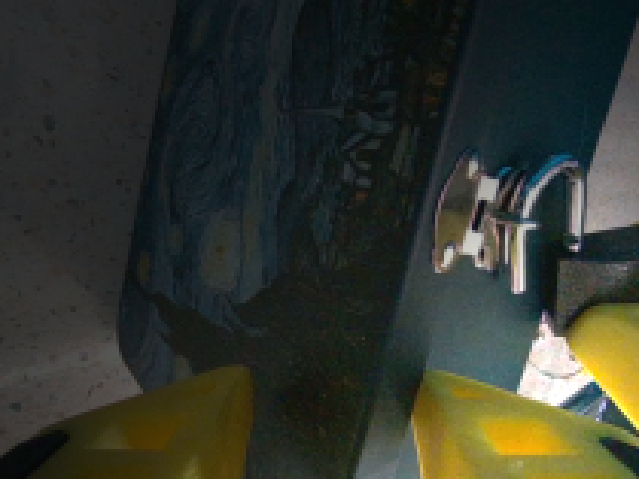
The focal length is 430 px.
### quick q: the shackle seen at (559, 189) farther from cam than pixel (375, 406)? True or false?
True

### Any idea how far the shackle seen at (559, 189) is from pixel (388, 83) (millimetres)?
About 51 mm, straight-line.

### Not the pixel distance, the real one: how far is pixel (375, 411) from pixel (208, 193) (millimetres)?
Estimated: 77 mm.

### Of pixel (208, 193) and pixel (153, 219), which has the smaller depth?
The closer one is pixel (208, 193).

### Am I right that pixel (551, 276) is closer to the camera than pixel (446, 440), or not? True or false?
False

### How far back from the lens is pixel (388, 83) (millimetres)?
It's roughly 76 mm from the lens.

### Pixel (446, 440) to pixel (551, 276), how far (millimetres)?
approx 62 mm

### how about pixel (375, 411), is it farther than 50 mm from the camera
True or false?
True

